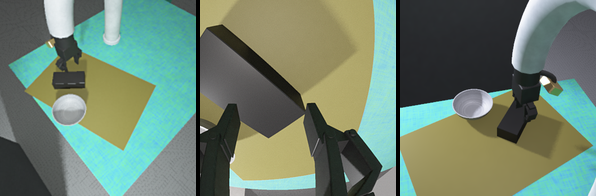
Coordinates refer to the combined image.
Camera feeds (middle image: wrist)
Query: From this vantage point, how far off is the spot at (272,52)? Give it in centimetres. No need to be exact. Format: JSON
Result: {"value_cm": 15}
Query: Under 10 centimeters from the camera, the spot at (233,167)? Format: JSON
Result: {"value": false}
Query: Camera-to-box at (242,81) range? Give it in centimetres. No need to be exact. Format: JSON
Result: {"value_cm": 12}
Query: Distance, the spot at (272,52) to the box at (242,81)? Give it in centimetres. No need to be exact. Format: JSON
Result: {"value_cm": 5}
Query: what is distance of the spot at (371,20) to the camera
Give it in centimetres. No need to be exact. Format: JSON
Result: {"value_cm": 14}
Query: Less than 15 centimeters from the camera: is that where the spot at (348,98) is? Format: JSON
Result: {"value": false}
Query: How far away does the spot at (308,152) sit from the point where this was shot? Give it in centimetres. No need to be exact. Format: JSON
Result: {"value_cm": 28}
